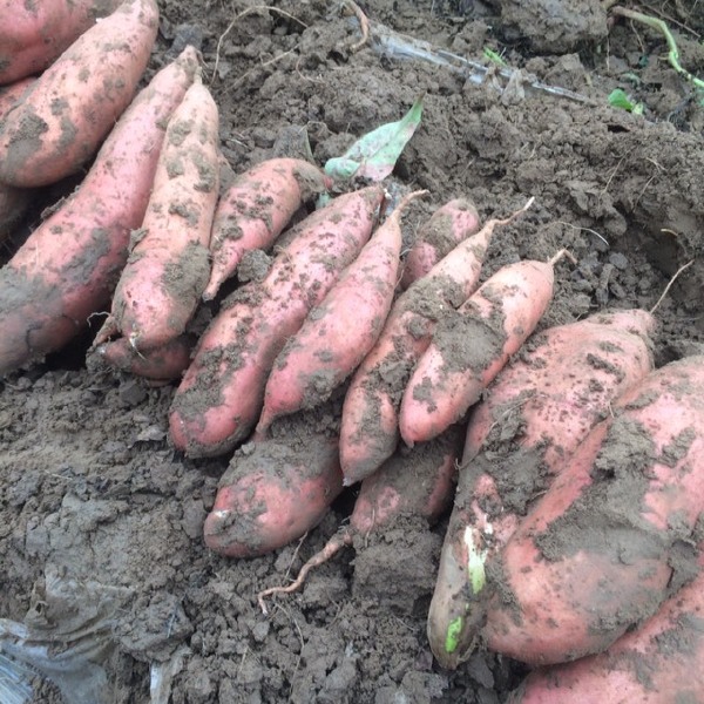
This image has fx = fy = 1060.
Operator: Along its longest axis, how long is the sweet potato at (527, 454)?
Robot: approximately 8.3 in
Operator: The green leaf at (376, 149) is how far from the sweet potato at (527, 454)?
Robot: approximately 10.6 in
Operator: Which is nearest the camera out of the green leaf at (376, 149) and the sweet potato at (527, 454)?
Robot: the sweet potato
